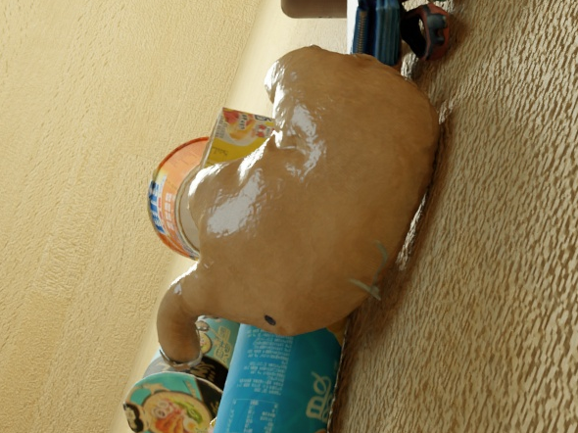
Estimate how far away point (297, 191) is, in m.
0.494
